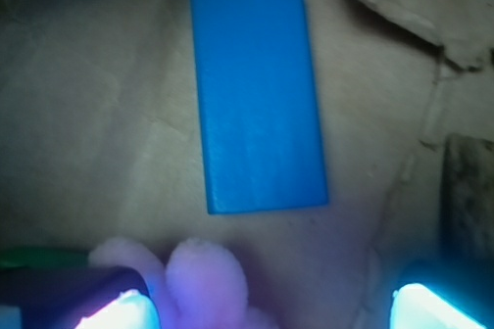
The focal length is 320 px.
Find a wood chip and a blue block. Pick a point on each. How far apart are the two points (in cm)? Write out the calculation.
Wood chip: at (486, 196), depth ≈ 7.7 cm
Blue block: at (257, 90), depth ≈ 7.9 cm
Difference across the image ≈ 6.2 cm
Depth difference = 7.9 - 7.7 = 0.2 cm
Straight-line distance = √(difference across the image² + depth difference²) = √(6.2² + 0.2²) = 6.2 cm
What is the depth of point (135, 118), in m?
0.089
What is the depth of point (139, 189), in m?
0.089
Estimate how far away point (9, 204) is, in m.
0.074
